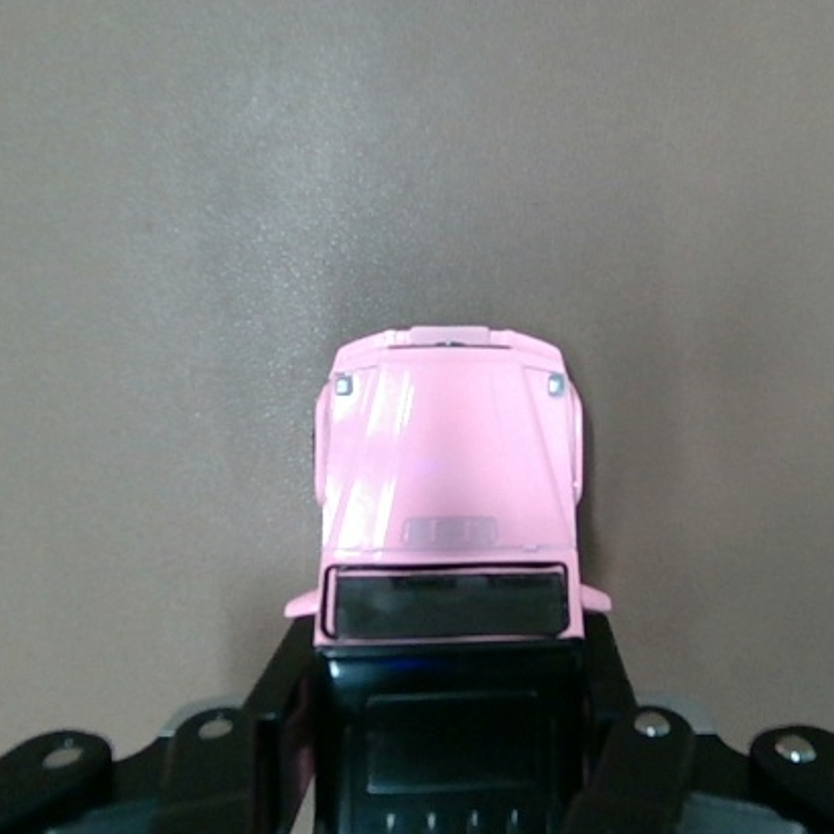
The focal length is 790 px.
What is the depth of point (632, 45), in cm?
17.2
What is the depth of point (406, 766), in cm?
12.2
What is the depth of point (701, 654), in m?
0.170
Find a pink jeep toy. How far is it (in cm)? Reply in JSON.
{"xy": [449, 427], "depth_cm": 14.5}
